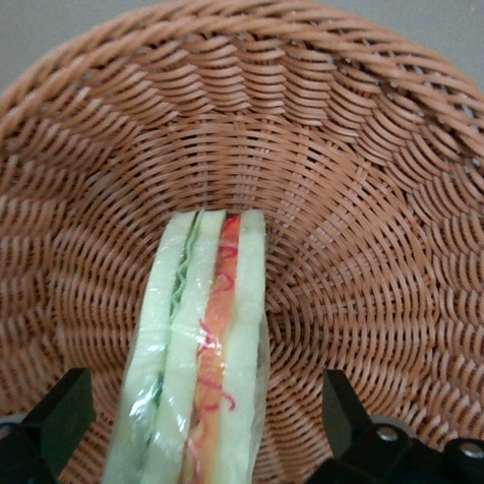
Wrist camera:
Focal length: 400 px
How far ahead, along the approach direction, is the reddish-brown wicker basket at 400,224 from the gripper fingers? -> 4.6 centimeters
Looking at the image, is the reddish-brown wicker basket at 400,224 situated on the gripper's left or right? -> Right
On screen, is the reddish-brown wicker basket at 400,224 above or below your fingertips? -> Above
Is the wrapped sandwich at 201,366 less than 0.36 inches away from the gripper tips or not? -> No
